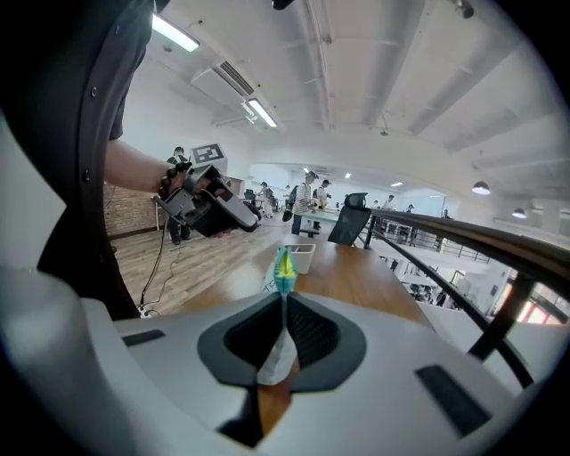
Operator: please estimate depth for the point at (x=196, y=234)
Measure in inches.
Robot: It's 101.9 in away.
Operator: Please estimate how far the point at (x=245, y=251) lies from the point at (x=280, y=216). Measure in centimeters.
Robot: Around 298.6 cm, point to point.
